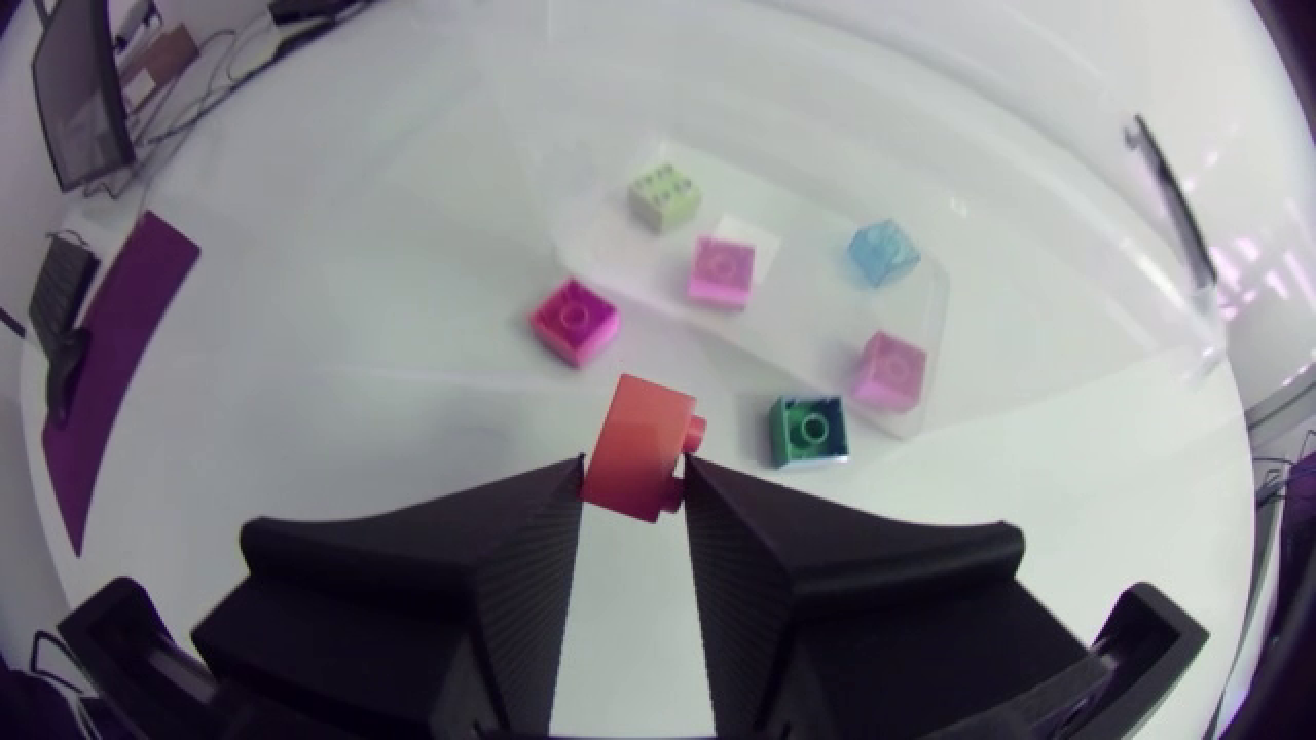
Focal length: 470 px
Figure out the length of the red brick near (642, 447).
3.3 cm
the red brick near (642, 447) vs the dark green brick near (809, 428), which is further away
The dark green brick
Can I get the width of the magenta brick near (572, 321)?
3.6 cm
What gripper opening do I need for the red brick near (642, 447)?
2.0 cm
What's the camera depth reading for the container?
25.5 cm
